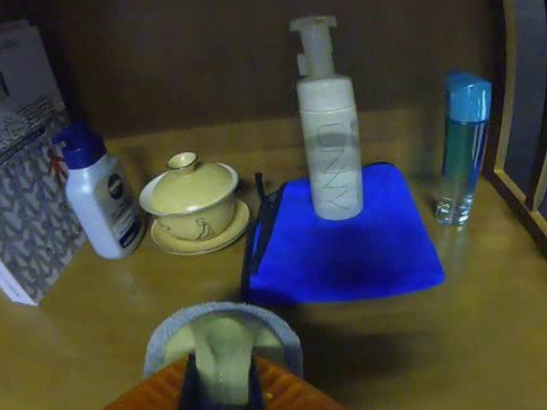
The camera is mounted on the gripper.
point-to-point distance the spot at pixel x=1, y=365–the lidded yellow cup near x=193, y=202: 22.2cm
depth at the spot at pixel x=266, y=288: 25.5cm
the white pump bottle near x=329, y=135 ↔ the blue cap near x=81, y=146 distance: 19.5cm
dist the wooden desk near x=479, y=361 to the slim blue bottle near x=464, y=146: 17.5cm
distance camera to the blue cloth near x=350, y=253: 26.9cm
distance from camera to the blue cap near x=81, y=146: 26.0cm
